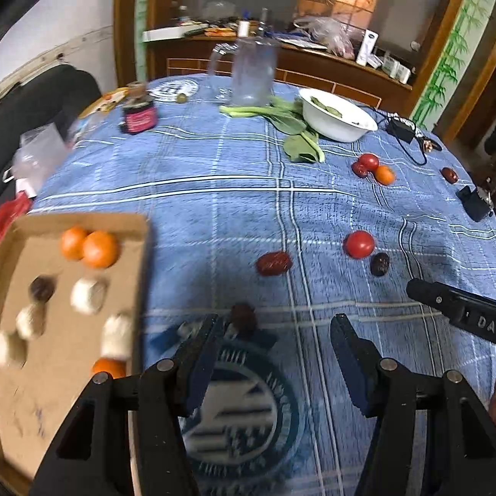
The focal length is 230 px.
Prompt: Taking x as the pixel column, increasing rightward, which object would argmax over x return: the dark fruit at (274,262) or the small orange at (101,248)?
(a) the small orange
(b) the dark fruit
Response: (b) the dark fruit

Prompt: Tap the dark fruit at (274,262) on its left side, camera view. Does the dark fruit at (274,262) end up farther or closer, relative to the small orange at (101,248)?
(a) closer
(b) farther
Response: (b) farther

